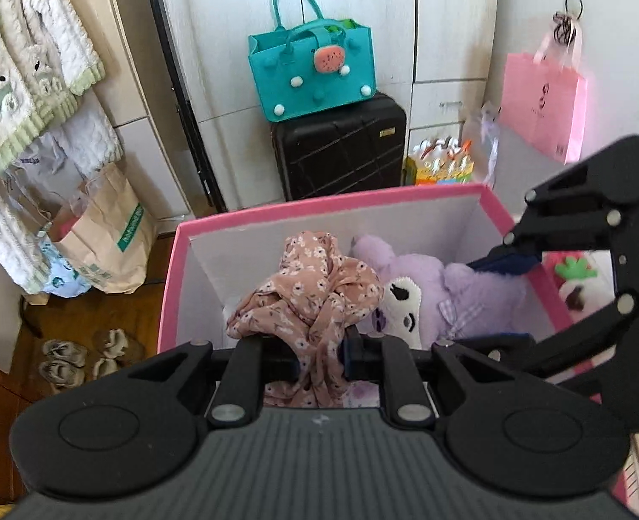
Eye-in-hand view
[request] What depth does the camera see the purple plush toy located at (436, 291) at in inches? Leave out the unit.
[reply] 7
[request] What depth does the camera see the black suitcase located at (339, 147) at in inches? Leave out the unit.
[reply] 30
[request] What depth does the camera see the pink-rimmed storage box located at (330, 202) at in inches? Leave out the unit.
[reply] 7
[request] What depth does the camera see the pink floral cloth located at (318, 300) at in inches? Leave out the unit.
[reply] 5
[request] What depth does the camera see the paper bag located at (109, 236) at in inches? Leave out the unit.
[reply] 31
[request] What depth does the camera see the teal felt bag located at (313, 74) at in inches? Leave out the unit.
[reply] 26
[request] What depth would a depth sensor at the camera report for the spot at (473, 298) in inches? Leave out the unit.
[reply] 6
